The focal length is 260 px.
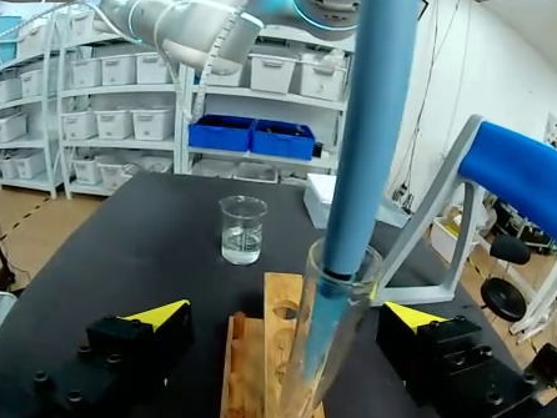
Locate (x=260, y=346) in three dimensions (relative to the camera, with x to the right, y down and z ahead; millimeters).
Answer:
(-19, 136, 236)

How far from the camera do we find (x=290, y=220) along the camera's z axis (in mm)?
512

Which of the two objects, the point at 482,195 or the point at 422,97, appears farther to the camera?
the point at 422,97

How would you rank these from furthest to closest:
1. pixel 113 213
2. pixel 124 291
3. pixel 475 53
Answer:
pixel 475 53, pixel 113 213, pixel 124 291

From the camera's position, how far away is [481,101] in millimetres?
2081

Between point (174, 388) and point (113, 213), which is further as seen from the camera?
point (113, 213)

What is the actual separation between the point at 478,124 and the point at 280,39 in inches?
64.20

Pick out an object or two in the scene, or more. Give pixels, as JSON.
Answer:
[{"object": "clear test tube", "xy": [320, 340]}]

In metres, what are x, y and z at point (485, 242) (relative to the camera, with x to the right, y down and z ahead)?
(1.832, 0.293, 1.797)

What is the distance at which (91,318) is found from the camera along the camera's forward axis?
0.231 meters

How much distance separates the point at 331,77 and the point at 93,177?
6.607 ft

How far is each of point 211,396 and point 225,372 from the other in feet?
0.093

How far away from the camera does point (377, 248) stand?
1.494 feet

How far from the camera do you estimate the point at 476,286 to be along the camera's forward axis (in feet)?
5.099

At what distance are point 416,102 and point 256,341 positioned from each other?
100.79 inches

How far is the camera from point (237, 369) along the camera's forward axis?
0.528 ft

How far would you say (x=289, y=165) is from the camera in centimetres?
223.7

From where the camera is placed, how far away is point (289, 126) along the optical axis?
6.962 feet
